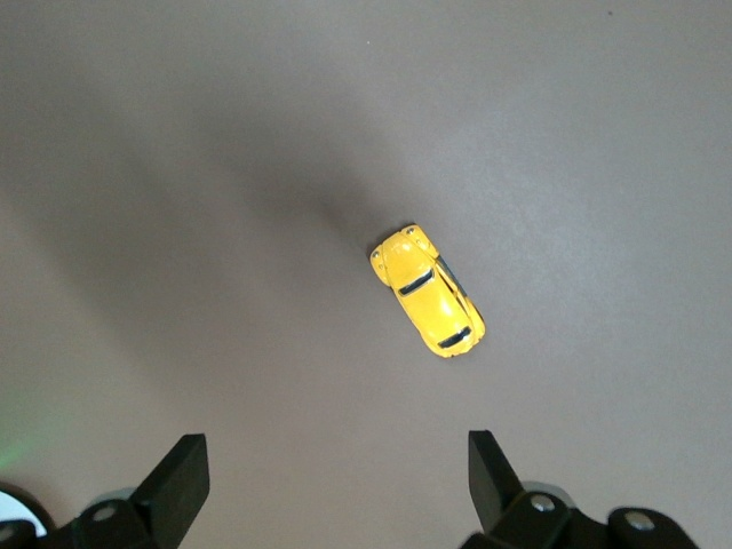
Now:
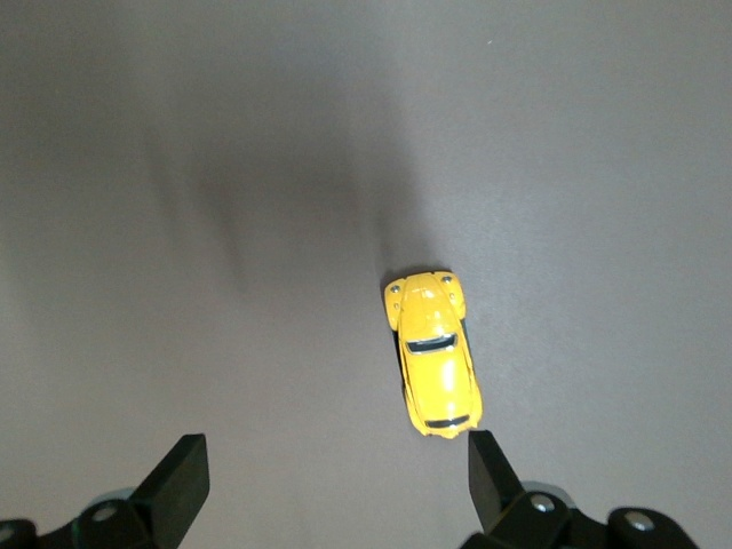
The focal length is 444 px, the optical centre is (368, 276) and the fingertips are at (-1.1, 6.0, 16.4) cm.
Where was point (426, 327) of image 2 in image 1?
[408, 273]
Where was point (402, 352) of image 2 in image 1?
[399, 299]
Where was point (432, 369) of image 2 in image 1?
[425, 302]
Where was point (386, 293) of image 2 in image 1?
[370, 259]
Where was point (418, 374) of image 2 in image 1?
[416, 309]
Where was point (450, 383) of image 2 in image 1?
[446, 307]
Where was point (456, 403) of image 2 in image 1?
[459, 321]
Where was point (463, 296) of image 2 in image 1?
[428, 238]
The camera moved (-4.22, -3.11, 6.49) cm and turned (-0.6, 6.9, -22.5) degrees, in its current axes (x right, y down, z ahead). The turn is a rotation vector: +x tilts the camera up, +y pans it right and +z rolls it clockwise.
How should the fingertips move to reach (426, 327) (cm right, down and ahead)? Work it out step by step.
Match in image 1: (408, 273)
Lens distortion: small
Without the rotation = (408, 273) rotated by (0.6, -6.9, 22.5) degrees = (355, 274)
Disparity in x = 355 - 426 = -71 px
Pixels from centre = 355 - 368 = -13 px
Depth = (focal length * move right - pixels from centre * move ahead) / disparity = (444 * (-4.22) - (-13) * 6.49) / (-71) = (-1873.68 - (-84.37)) / (-71) = -1789.31 / (-71) = 25.2 cm
Right of the camera = (x - centre x) * depth / focal length = (426 - 368) * 25.2 / 444 = 3.3 cm
Down from the camera = (y - centre y) * depth / focal length = (327 - 276) * 25.2 / 444 = 2.9 cm
Offset = (right, down, depth) - fingertips = (3.3, 2.9, 25.2) - (-1.1, 6.0, 16.4) = (4.4, -3.1, 8.8) cm
Is that point where the fingertips would close? no
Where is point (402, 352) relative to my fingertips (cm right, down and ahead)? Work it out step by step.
Match in image 1: (399, 299)
Lens distortion: small
Without the rotation = (399, 299) rotated by (0.6, -6.9, 22.5) degrees = (337, 294)
Disparity in x = 337 - 402 = -65 px
Pixels from centre = 337 - 368 = -31 px
Depth = (focal length * move right - pixels from centre * move ahead) / disparity = (444 * (-4.22) - (-31) * 6.49) / (-65) = (-1873.68 - (-201.19)) / (-65) = -1672.49 / (-65) = 25.7 cm
Right of the camera = (x - centre x) * depth / focal length = (402 - 368) * 25.7 / 444 = 2.0 cm
Down from the camera = (y - centre y) * depth / focal length = (352 - 276) * 25.7 / 444 = 4.4 cm
Offset = (right, down, depth) - fingertips = (2.0, 4.4, 25.7) - (-1.1, 6.0, 16.4) = (3.1, -1.6, 9.3) cm
Is that point where the fingertips would close? no
